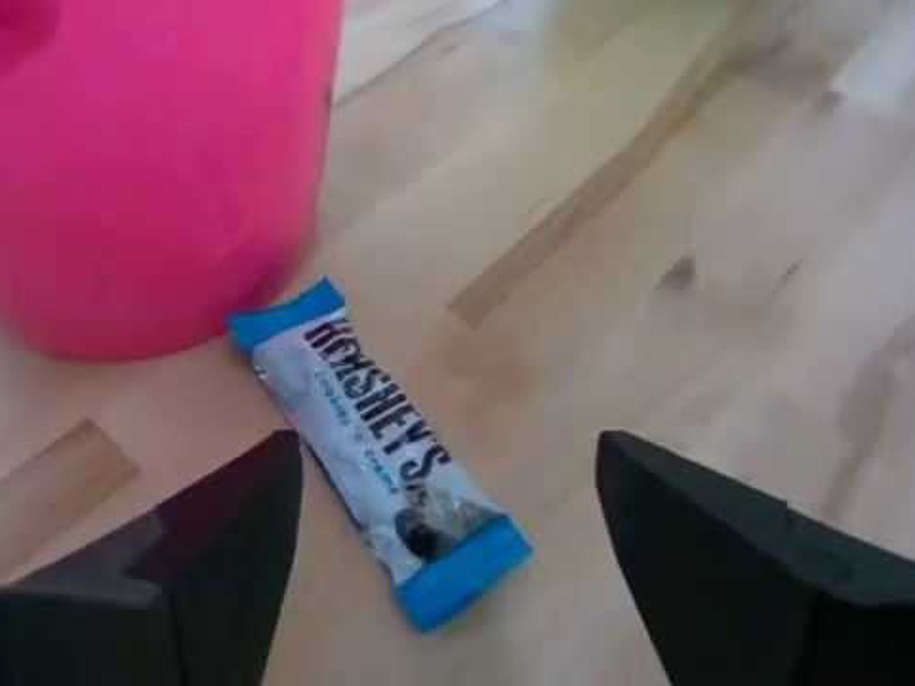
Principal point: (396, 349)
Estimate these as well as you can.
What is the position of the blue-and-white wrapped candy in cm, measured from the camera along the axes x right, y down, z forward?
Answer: (-0.3, 2.5, 15.2)
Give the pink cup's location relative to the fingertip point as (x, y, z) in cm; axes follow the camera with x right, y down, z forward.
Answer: (-6.6, -5.1, 0.1)
